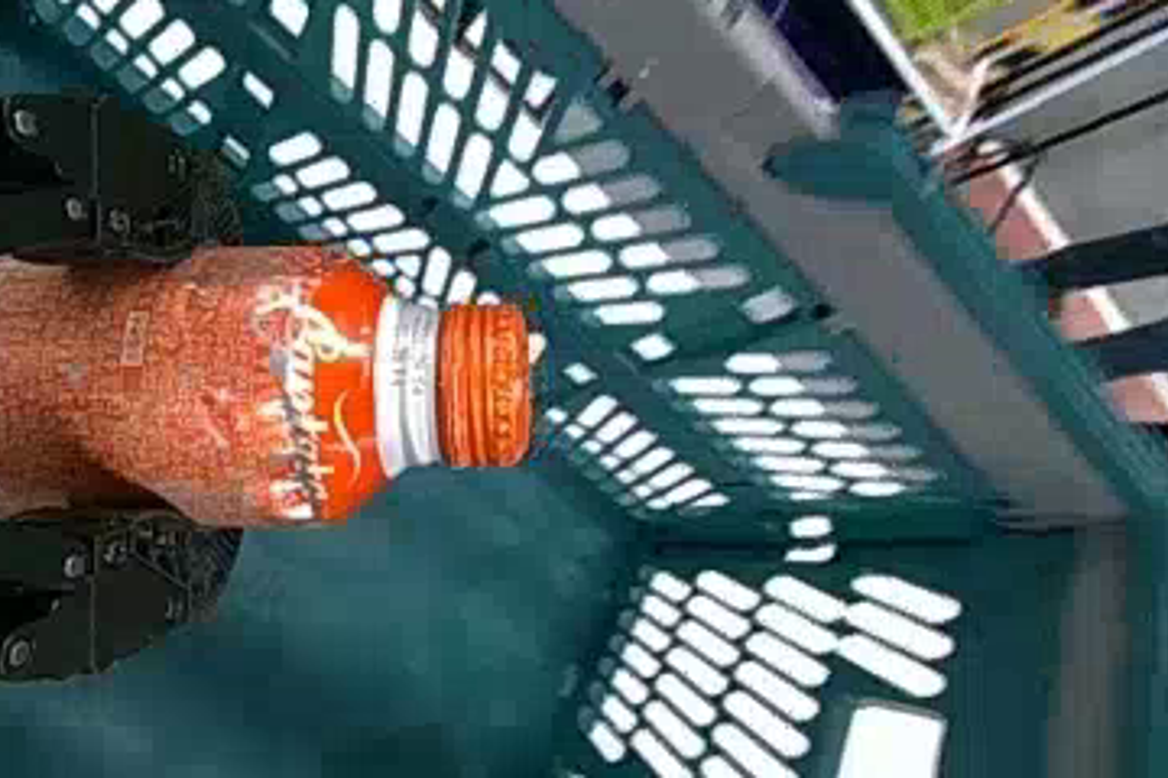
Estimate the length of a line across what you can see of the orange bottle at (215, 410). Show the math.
Physical size: about 5.9 cm
Edges: (215, 247), (215, 523)
Apparent size = 523 - 247 = 276 px
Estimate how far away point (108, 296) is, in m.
0.15
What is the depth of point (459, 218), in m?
0.26
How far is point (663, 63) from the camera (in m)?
0.17
